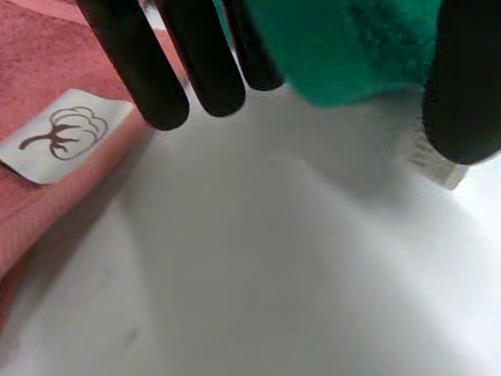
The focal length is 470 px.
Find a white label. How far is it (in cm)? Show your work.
Location: (53, 135)
Edges: (16, 172), (110, 100)
Apparent size = √((110 − 16)² + (172 − 100)²) = 118 px
Real size ≈ 4.9 cm
Distance = focal length × real size / apparent size = 470 × 4.9 / 118 = 19.5 cm
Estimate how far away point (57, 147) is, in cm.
18.1
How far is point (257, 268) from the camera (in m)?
0.146
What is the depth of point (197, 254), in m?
0.152
